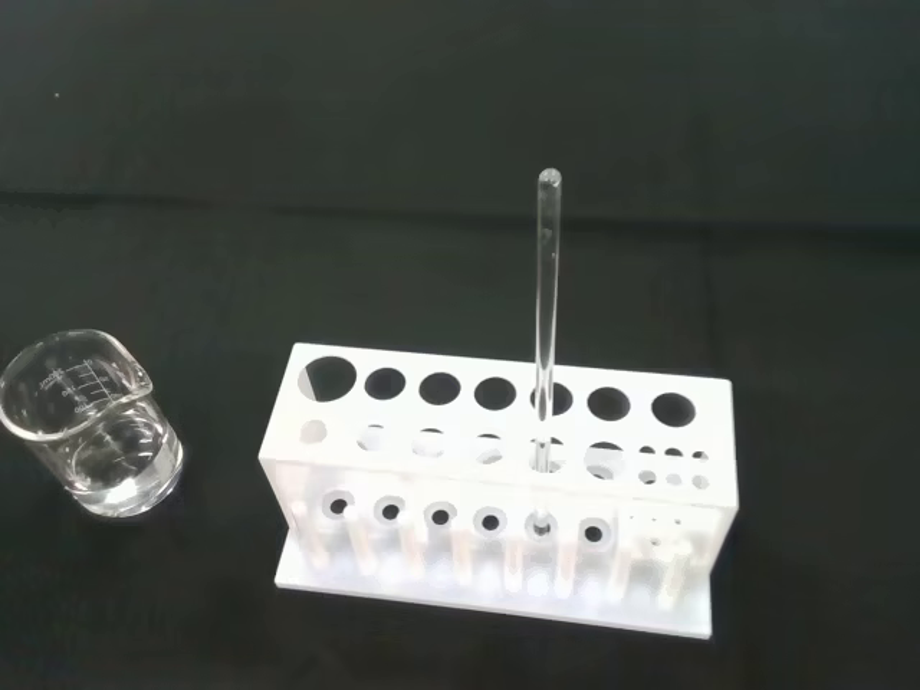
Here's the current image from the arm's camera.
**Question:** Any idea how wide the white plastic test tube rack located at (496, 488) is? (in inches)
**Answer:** 5.2 inches.

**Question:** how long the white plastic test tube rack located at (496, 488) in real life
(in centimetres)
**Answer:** 22.8 centimetres.

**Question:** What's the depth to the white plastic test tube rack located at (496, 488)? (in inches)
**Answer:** 16.7 inches.

